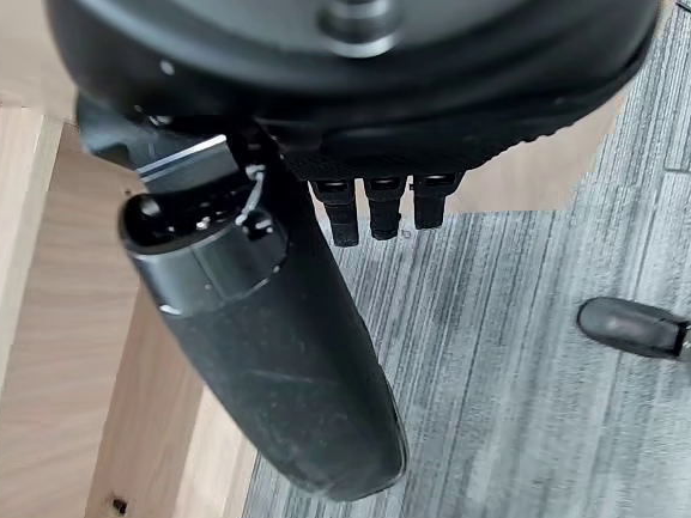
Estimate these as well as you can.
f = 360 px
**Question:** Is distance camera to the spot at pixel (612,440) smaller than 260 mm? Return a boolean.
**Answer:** False

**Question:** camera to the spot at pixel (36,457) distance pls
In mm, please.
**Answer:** Approx. 572 mm

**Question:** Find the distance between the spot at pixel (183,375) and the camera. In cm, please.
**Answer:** Approx. 62.5 cm

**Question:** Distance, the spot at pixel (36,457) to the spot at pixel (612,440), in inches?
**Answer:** Approx. 34.6 in

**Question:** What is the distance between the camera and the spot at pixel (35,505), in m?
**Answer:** Approx. 0.583 m

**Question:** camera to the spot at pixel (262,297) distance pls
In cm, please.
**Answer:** Approx. 6.4 cm

